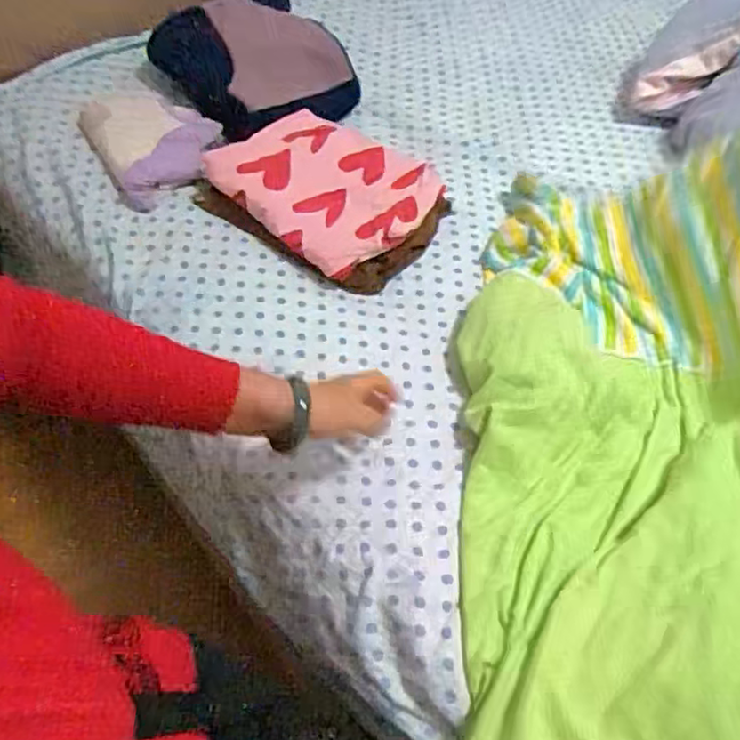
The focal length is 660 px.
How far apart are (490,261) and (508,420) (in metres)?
0.271

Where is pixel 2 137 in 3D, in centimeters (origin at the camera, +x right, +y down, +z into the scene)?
(-52.9, -33.4, 94.5)

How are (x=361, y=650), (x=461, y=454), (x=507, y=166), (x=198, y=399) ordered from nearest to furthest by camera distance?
(x=198, y=399), (x=361, y=650), (x=461, y=454), (x=507, y=166)

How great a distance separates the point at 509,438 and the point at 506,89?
32.46 inches

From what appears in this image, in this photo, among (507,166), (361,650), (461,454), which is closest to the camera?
(361,650)

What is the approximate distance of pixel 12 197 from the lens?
0.935 meters

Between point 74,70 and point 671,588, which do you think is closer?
point 671,588

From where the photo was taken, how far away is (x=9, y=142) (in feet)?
3.059

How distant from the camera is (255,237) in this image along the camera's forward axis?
861 millimetres

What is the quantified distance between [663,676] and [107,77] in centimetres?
106.7

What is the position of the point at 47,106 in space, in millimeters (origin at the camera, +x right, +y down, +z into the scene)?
(-483, -395, 985)

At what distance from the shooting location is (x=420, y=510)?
25.45 inches

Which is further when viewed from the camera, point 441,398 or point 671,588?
point 441,398

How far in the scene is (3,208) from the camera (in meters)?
1.017

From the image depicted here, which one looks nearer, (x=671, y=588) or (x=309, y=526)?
(x=671, y=588)

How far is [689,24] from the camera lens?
1067 mm

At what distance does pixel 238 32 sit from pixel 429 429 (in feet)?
2.239

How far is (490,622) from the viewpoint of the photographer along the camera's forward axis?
582mm

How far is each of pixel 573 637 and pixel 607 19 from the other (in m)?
1.165

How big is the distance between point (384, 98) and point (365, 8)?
0.781 ft

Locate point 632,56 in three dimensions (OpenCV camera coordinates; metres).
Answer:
(0.478, -0.571, 1.197)

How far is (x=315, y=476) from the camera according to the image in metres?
0.667

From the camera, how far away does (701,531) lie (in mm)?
581
